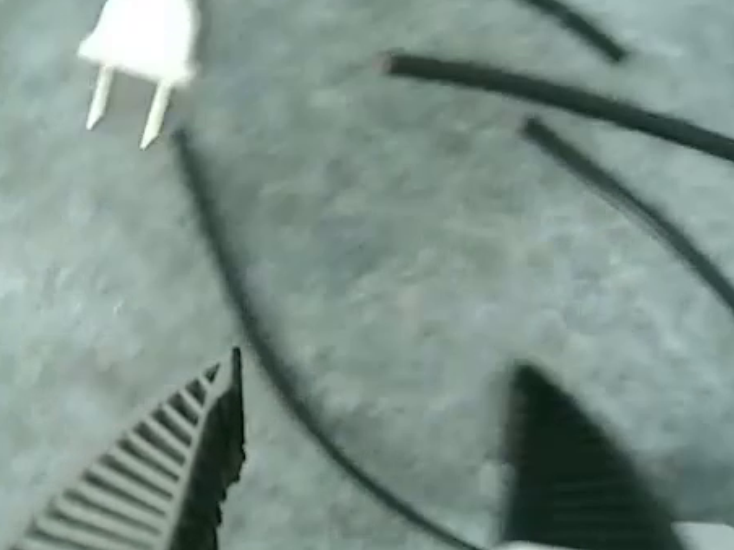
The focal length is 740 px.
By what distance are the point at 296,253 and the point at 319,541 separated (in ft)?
0.208

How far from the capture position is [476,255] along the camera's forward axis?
159mm

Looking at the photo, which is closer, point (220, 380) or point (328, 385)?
point (220, 380)

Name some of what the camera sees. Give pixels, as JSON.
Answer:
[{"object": "white plug", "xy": [150, 7]}, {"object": "black cord", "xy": [224, 278]}]

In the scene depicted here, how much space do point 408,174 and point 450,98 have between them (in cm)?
1.8

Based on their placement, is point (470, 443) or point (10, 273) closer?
point (10, 273)

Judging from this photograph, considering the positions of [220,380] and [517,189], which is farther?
[517,189]

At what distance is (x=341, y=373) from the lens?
160 mm

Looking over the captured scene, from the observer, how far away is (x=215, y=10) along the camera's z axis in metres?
0.143

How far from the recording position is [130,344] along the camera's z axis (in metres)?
0.152

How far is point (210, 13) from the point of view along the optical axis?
14.3 centimetres

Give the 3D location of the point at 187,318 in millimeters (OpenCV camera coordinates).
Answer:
(-38, 9, 153)

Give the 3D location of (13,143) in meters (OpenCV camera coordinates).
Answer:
(-0.070, -0.026, 0.141)

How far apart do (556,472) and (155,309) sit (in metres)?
0.088

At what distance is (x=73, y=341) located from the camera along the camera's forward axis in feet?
0.493

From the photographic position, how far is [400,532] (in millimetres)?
168

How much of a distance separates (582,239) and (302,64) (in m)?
0.069

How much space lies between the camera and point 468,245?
0.159 m
